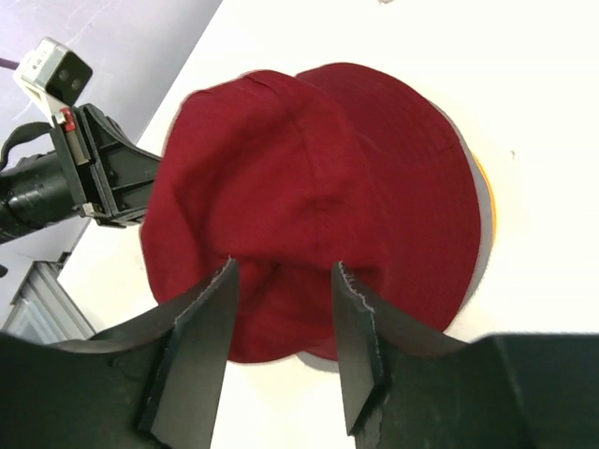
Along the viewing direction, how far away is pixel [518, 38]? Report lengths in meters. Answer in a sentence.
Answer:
It's about 0.404 m away.
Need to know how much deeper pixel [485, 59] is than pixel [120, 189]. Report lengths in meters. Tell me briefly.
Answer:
0.110 m.
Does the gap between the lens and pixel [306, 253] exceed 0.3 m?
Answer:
no
